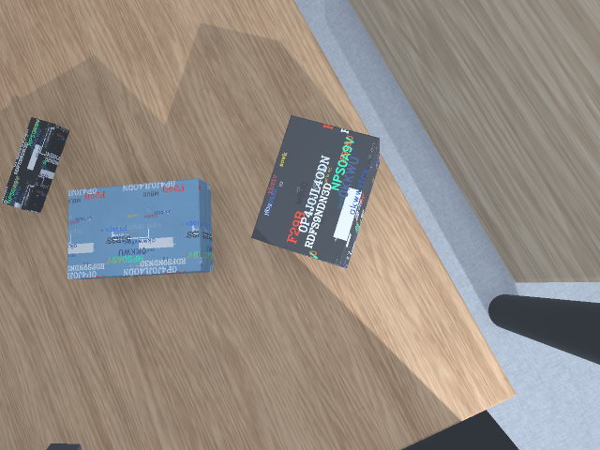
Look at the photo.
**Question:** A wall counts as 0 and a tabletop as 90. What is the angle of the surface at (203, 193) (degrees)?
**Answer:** approximately 0°

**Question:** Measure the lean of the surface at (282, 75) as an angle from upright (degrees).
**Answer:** approximately 90°

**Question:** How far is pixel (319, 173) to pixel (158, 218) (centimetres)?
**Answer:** approximately 18 cm

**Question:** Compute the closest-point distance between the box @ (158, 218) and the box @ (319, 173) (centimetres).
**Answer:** approximately 7 cm

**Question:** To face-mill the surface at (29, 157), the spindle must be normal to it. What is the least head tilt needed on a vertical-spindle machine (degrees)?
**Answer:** approximately 0°

